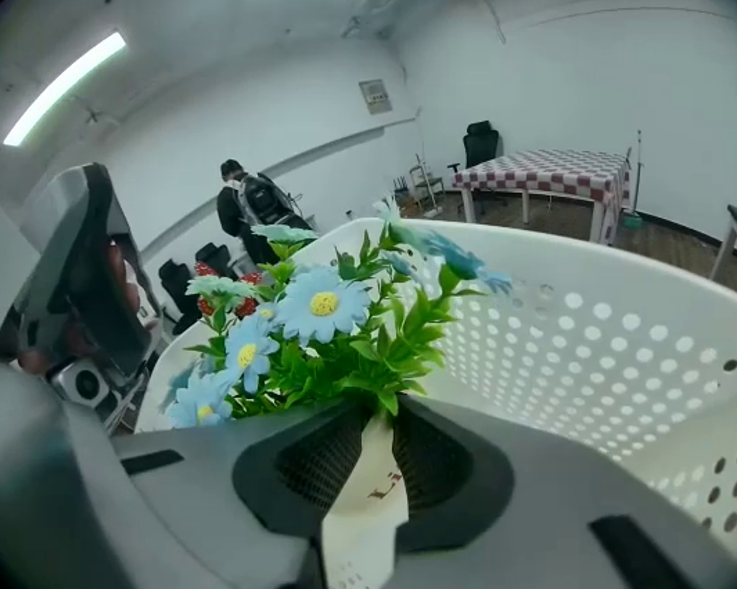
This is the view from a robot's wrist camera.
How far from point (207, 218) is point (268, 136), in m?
1.330 metres.

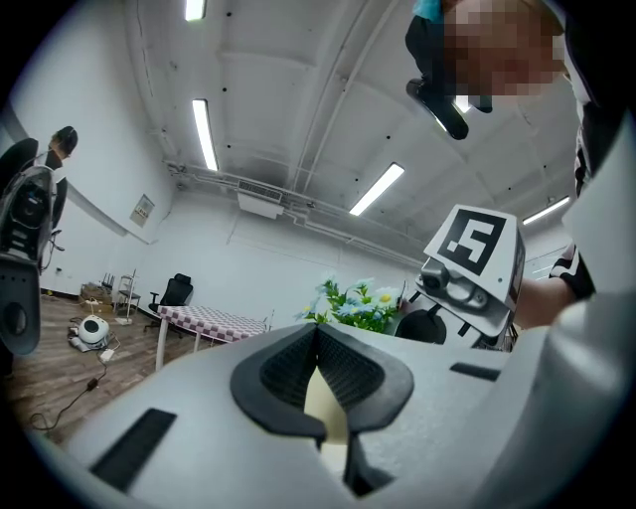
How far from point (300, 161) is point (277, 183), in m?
1.018 metres.

